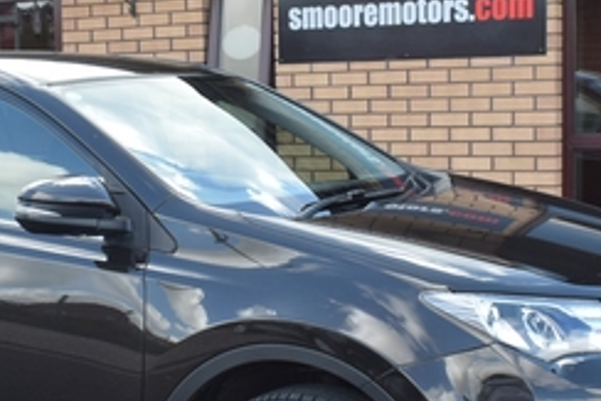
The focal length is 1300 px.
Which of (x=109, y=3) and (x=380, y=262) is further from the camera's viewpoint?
(x=109, y=3)

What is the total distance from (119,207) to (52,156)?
41 centimetres

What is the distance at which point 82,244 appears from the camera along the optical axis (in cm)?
406

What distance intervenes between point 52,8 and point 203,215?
5669 mm

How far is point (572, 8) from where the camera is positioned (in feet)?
24.3

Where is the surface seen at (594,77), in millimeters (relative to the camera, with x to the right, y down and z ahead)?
(1633, -683, 7431)

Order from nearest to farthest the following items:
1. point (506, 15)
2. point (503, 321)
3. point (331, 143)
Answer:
point (503, 321)
point (331, 143)
point (506, 15)

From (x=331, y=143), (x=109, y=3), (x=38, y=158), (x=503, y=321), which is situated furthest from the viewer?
(x=109, y=3)

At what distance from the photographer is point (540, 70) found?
7.40 metres

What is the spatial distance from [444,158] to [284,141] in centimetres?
310

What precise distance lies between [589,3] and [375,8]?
1.23 metres

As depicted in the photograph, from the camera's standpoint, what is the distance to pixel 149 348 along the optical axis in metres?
3.88

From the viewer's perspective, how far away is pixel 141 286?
3.92 metres

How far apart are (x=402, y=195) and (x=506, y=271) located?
3.00ft

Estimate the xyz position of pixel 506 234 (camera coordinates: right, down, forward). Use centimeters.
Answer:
(63, 11, 405)

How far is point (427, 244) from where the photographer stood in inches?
150

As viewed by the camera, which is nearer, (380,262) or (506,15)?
(380,262)

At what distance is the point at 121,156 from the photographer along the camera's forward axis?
4111 millimetres

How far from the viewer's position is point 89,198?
387 cm

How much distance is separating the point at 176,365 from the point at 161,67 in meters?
1.53

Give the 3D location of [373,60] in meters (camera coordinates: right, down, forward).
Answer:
(0.43, -0.84, 7.89)

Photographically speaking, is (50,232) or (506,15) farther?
(506,15)

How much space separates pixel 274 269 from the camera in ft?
12.3
